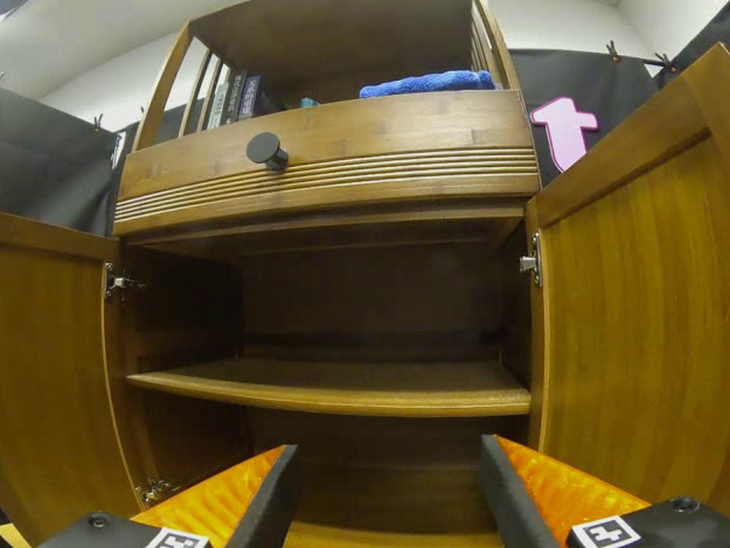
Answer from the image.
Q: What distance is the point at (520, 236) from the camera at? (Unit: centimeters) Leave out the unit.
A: 40.9
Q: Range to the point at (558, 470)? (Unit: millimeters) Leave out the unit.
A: 100
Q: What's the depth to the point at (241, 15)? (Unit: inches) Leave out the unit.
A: 23.1
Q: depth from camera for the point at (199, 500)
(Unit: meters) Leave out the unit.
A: 0.090
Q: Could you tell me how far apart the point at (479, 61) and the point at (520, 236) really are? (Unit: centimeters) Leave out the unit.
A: 44.8
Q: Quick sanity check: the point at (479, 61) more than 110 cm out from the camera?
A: no
